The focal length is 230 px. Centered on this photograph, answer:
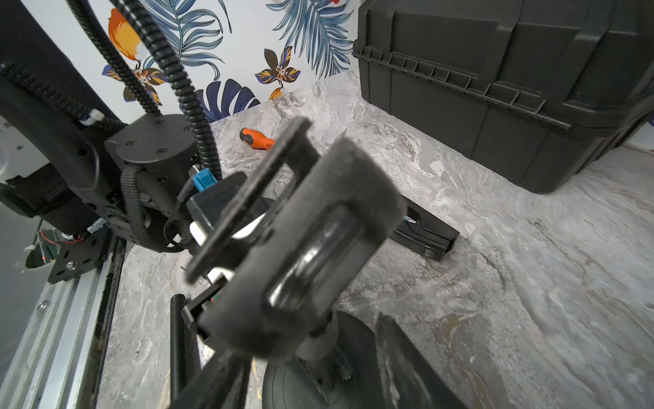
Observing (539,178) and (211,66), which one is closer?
(539,178)

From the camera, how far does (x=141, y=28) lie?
0.107 meters

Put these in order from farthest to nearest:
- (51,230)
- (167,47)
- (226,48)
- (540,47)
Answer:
(226,48) → (51,230) → (540,47) → (167,47)

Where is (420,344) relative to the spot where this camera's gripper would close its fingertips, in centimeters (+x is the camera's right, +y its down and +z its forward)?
(9.6, 7.4, 11.7)

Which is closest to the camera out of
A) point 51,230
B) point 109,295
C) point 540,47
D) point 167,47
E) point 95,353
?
point 167,47

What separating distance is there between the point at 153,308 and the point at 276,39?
2.176 ft

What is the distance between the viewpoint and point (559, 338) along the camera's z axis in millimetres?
198

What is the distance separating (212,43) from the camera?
23.18 inches

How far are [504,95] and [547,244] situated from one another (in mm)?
164

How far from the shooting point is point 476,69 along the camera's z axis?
288 millimetres

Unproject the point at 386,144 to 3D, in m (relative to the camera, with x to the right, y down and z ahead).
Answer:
(0.128, -0.096, 0.424)

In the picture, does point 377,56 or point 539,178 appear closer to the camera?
point 539,178

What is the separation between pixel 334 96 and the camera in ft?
1.953

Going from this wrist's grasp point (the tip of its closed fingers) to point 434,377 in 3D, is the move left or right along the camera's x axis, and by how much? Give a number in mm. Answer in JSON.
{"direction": "right", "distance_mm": 32}

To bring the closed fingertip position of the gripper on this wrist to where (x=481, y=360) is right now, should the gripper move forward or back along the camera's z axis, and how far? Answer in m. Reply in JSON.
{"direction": "forward", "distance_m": 0.102}

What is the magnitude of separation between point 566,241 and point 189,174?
1.269 feet

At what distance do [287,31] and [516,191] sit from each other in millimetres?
654

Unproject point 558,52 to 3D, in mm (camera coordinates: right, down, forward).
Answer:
(229, -129, 216)

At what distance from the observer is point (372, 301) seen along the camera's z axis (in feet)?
0.805

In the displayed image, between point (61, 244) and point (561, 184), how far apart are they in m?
0.725

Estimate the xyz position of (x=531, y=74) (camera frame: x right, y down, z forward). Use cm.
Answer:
(22.6, -12.3, 24.0)

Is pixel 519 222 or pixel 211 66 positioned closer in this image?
pixel 519 222

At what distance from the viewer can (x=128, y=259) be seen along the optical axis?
1.139ft

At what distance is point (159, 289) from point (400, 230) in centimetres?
31.8

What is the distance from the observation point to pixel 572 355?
0.623 feet

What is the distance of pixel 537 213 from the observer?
0.920 ft

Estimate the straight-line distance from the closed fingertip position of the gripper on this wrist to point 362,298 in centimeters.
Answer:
16.9
